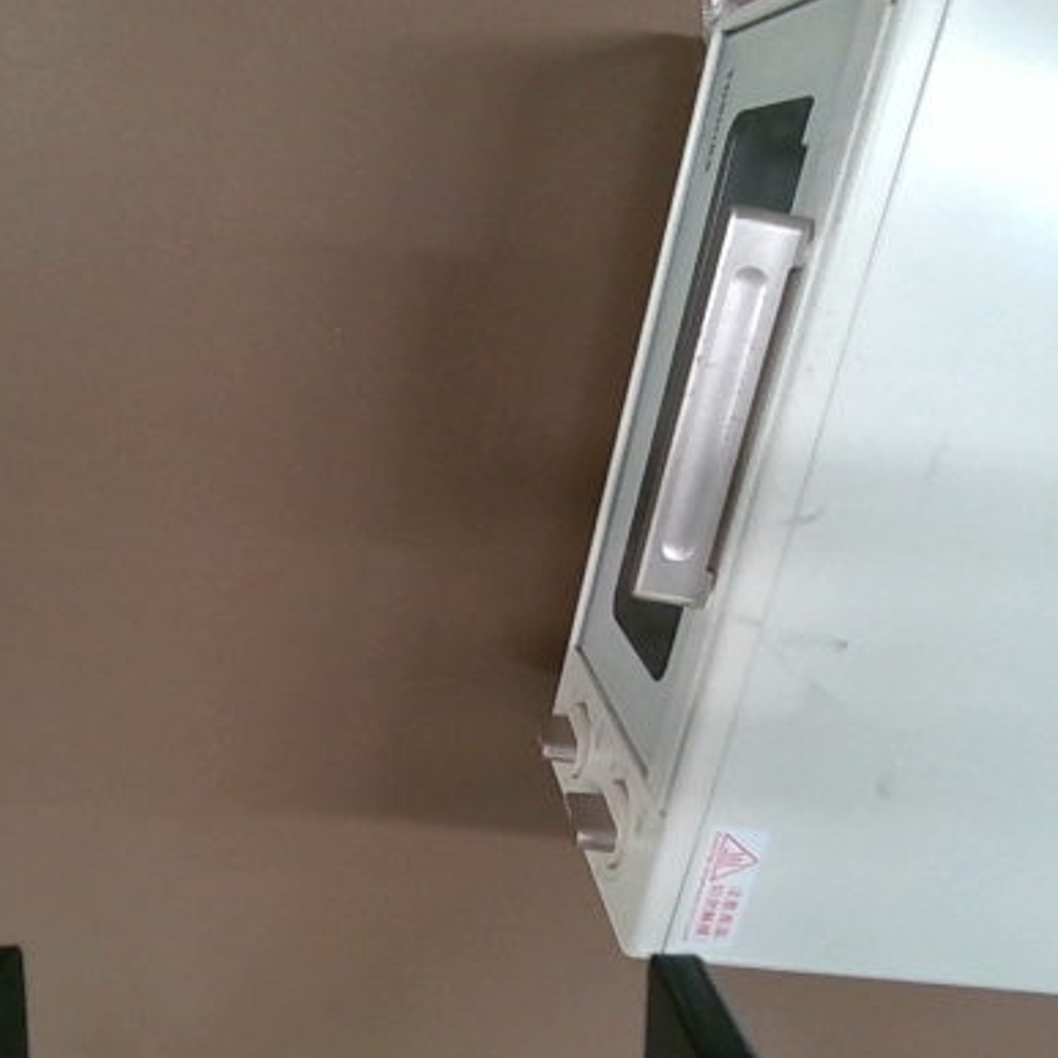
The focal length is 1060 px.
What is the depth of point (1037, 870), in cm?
40.5
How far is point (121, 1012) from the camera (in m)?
0.641
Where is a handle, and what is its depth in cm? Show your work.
Pixel: (766, 241)
Endpoints: (670, 602), (771, 213)
Span in the image = √((771 - 670)² + (602 - 213)²) = 402 px
Physical span ≈ 13.2 cm
Distance from the camera = focal length · physical span / span in the image = 1060 · 13.2 / 402 = 34.8 cm
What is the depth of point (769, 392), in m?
0.340
